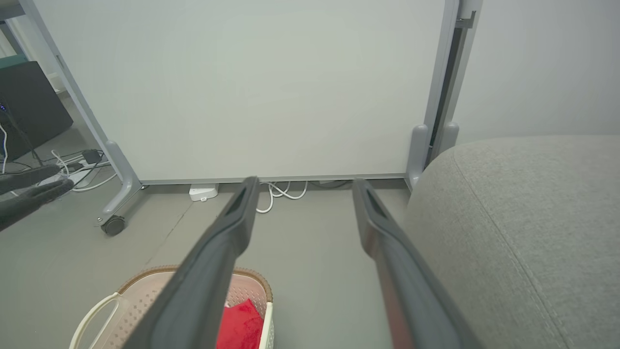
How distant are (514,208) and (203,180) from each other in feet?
2.670

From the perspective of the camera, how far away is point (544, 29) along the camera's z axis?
476mm

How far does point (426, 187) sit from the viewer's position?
1.223 ft

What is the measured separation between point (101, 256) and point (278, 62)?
2.476 ft

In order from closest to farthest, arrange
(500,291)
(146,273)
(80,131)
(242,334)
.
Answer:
(500,291), (242,334), (146,273), (80,131)

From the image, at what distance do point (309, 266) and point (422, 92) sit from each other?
0.521 metres

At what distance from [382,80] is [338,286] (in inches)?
19.86

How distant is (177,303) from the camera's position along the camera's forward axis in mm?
56

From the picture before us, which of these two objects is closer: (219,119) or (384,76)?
(384,76)

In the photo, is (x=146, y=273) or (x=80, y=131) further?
(x=80, y=131)

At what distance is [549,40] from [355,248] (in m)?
0.655

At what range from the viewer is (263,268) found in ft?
1.969

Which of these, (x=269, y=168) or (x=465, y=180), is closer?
(x=465, y=180)

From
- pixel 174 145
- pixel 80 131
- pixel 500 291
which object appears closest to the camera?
pixel 500 291

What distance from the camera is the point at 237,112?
65.7 centimetres

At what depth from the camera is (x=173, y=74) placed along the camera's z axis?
61.0 cm

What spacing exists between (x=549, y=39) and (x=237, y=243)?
75.9 centimetres

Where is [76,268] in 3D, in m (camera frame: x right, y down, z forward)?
(-0.665, 0.276, 0.651)

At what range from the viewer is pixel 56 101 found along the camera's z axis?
1.633 m

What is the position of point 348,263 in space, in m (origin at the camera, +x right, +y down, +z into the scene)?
(0.104, 0.227, 0.592)

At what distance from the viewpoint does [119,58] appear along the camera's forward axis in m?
0.595

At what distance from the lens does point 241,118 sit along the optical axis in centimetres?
66.9

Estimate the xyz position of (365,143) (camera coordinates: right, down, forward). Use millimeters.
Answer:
(167, -85, 682)
